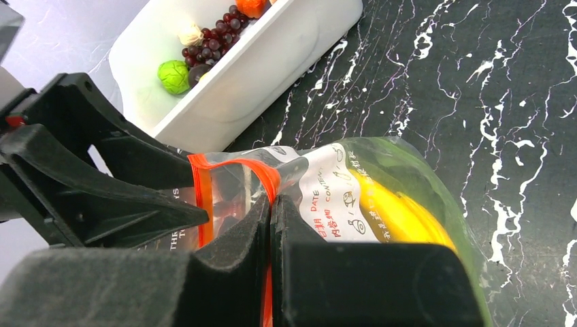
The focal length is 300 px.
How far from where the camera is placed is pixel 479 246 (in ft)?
0.997

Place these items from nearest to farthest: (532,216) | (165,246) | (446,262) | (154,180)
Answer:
1. (446,262)
2. (154,180)
3. (532,216)
4. (165,246)

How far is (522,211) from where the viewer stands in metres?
0.295

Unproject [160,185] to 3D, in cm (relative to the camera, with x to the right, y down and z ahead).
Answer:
(-10.7, 1.6, 24.5)

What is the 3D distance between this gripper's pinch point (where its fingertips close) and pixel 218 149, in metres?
0.391

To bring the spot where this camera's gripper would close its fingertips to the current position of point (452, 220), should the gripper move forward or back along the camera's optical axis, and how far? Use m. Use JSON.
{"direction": "forward", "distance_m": 0.169}

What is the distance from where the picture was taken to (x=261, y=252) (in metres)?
0.103

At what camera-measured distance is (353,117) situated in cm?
42.8

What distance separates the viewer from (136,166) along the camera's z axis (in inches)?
9.08

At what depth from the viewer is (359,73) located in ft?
1.464

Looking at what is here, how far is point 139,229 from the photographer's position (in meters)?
0.205

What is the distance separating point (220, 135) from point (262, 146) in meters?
0.073

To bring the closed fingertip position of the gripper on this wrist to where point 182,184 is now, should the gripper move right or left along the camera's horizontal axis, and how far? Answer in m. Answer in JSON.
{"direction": "left", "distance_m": 0.081}

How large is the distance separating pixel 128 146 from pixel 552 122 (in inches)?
16.03

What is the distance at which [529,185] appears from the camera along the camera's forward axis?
299 millimetres

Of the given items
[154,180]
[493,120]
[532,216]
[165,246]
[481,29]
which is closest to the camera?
[154,180]

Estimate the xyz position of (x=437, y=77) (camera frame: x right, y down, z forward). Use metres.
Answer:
(0.194, -0.117, 0.384)

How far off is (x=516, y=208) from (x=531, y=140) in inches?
2.96

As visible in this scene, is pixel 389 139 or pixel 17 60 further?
pixel 17 60

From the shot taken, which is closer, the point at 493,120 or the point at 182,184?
the point at 182,184

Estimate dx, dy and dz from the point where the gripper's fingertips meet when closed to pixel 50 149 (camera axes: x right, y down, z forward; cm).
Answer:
(-11.8, -2.6, 0.4)

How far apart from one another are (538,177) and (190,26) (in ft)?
2.012

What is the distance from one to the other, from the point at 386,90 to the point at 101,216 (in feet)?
1.213

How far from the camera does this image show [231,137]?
50.9 centimetres

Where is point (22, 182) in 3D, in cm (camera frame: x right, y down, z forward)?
(-14.8, 0.9, 16.2)

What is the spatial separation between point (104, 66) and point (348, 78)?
531 millimetres

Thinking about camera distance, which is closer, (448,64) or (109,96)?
(448,64)
